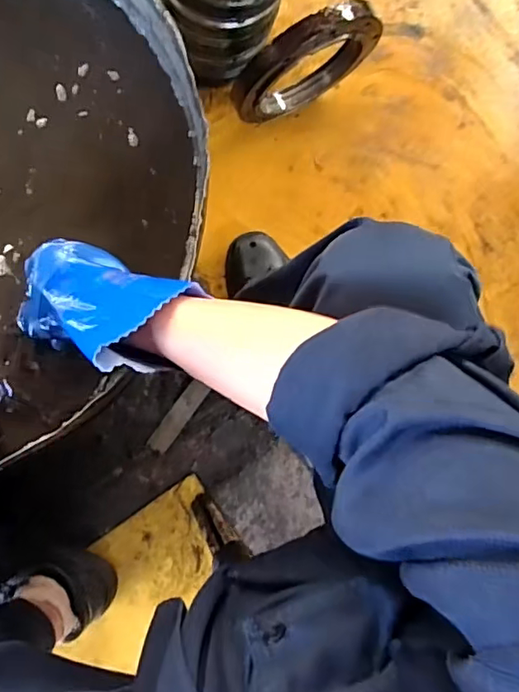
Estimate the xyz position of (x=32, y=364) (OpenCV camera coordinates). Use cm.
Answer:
(-21.8, 1.7, 51.2)

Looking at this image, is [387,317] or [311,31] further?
[311,31]

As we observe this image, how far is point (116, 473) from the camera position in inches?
33.00

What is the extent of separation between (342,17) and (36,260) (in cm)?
51.8

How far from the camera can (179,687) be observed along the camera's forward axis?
324 millimetres

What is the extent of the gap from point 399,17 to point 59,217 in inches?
29.25

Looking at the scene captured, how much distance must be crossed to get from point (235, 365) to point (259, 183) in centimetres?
59.0

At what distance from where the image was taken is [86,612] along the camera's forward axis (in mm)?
740

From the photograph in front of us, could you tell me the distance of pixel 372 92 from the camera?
0.946 m

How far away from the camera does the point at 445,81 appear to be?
98.2 cm

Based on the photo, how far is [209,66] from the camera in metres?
0.825

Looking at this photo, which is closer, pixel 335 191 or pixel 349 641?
pixel 349 641

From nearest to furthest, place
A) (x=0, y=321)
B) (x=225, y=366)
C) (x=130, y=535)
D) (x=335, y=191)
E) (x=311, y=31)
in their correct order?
1. (x=225, y=366)
2. (x=0, y=321)
3. (x=311, y=31)
4. (x=130, y=535)
5. (x=335, y=191)

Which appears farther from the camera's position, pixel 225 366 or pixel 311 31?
pixel 311 31

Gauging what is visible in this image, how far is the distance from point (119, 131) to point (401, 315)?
373 mm

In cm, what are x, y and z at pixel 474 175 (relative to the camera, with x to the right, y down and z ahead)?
(35.9, -28.9, 97.0)

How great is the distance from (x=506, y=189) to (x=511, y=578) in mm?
939

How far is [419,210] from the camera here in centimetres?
96.4

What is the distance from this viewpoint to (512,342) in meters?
1.077

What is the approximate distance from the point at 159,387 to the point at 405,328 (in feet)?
2.003

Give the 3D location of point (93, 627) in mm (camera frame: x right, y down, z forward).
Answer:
(-252, 423, 825)

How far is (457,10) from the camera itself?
3.229 ft

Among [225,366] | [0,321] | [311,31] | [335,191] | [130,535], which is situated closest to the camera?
[225,366]
